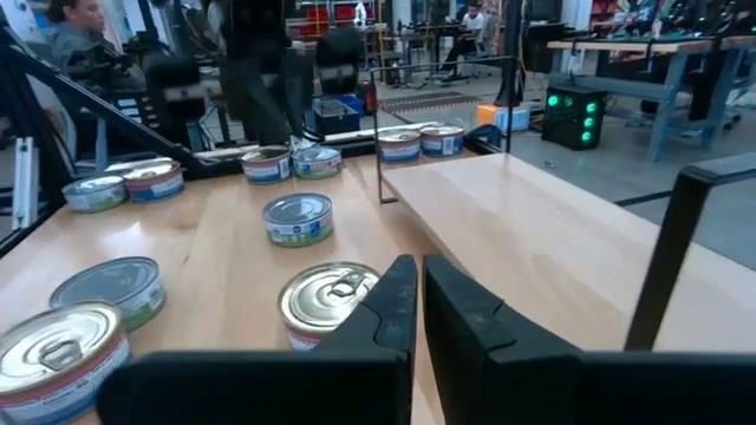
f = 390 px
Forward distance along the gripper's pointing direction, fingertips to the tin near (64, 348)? 119 mm
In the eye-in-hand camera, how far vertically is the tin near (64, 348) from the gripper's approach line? down: 126 mm
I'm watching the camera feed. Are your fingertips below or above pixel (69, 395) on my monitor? above
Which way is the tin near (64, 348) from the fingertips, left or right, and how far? left: 228 mm
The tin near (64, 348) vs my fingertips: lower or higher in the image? lower
